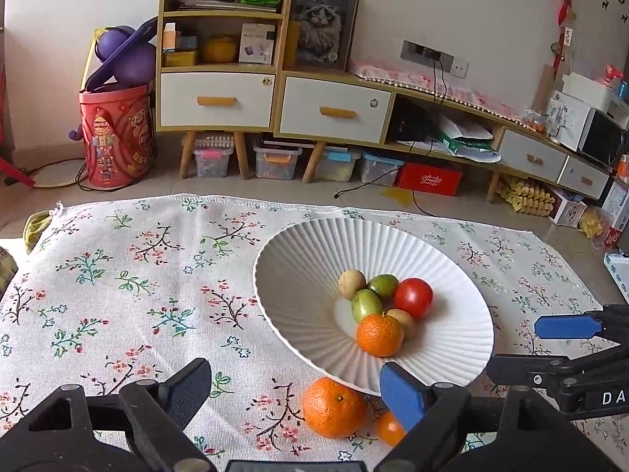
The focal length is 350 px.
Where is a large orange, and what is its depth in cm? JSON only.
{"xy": [333, 408], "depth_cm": 20.2}
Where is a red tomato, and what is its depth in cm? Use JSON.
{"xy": [414, 296], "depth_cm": 28.2}
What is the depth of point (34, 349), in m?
0.215
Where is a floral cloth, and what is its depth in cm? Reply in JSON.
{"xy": [127, 289], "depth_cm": 28.5}
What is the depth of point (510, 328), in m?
0.327
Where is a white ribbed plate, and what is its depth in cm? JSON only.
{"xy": [299, 264], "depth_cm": 30.7}
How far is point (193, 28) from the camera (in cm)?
91.2
